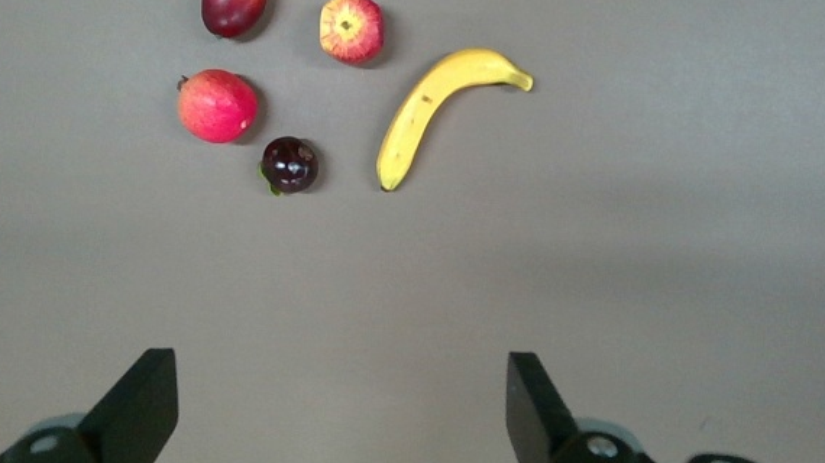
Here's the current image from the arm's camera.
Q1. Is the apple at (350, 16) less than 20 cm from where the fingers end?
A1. no

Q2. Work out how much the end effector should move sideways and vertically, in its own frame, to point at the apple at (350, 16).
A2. 1.6 cm to the left / 17.6 cm up

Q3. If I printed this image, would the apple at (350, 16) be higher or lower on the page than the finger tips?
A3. higher

